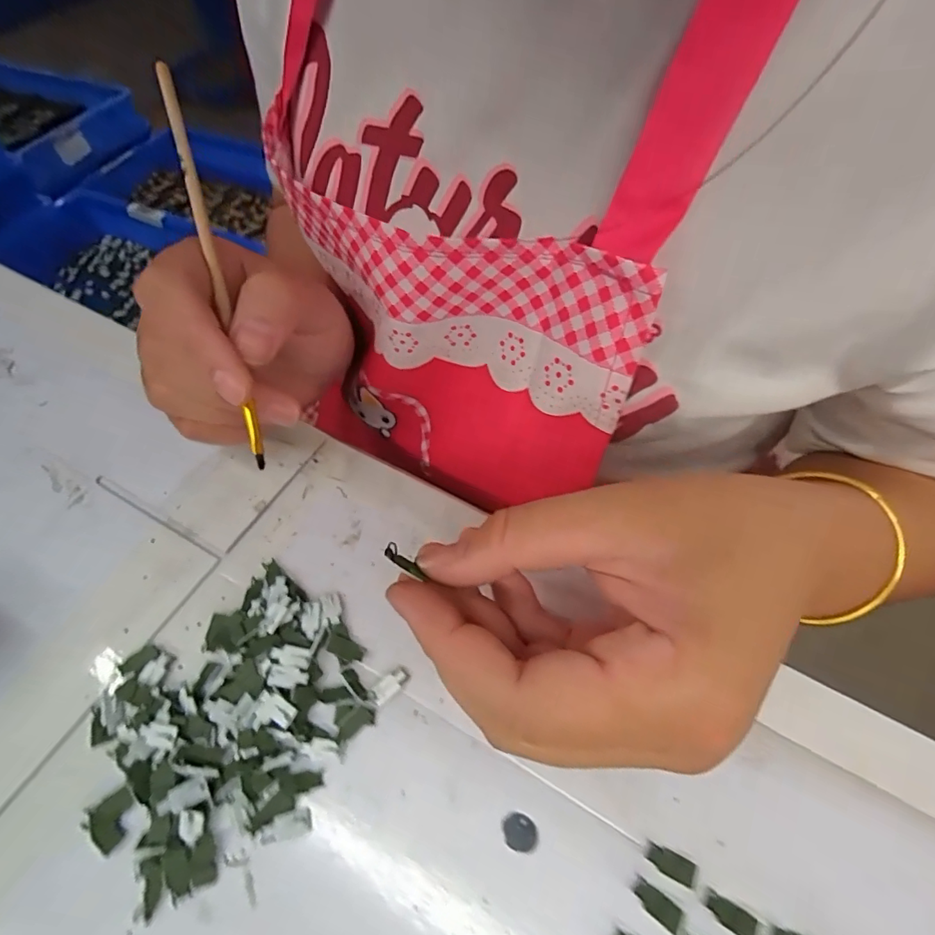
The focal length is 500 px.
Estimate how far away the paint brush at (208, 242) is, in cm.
18.5
